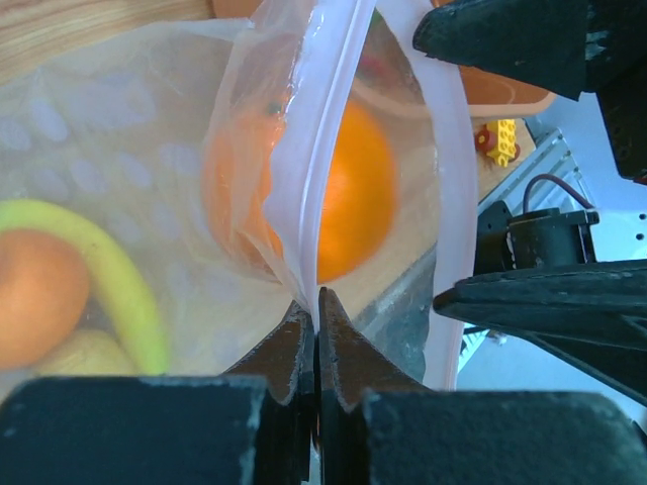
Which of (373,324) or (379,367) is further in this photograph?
(373,324)

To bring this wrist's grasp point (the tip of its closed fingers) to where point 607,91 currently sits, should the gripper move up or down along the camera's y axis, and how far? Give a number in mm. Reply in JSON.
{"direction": "up", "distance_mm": 74}

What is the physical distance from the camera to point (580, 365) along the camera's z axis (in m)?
0.116

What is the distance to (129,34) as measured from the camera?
0.363m

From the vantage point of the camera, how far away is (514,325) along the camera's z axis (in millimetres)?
103

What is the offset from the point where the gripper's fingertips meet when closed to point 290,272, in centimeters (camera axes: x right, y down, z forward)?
(-0.7, -1.0, -2.5)

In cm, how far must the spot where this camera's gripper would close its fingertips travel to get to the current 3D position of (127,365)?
23.3

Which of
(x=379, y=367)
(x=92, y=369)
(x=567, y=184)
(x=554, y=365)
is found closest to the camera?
(x=379, y=367)

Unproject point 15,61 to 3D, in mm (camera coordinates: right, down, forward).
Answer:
(-226, -133, 317)

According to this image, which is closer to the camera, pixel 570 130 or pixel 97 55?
pixel 97 55

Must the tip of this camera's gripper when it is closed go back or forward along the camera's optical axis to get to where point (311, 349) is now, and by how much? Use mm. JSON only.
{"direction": "back", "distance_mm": 53}

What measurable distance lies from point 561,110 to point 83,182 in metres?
0.670

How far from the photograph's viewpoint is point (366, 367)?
8.4 cm

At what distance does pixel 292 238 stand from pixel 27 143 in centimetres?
29.1

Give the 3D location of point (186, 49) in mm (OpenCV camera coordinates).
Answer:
(-118, -167, 376)

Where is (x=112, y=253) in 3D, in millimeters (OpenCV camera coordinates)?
(-159, 8, 326)

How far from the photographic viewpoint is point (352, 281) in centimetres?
44.1

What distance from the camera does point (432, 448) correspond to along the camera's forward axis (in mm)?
31

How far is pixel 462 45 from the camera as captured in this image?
139 mm

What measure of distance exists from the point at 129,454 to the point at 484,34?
0.147m

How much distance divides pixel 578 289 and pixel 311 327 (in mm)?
60

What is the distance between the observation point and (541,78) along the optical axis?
0.152m

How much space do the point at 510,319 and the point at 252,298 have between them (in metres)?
0.304

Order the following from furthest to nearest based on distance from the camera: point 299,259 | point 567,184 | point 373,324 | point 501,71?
point 567,184 → point 373,324 → point 501,71 → point 299,259

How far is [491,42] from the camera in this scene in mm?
139

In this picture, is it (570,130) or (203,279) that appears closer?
(203,279)

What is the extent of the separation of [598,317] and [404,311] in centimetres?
38.1
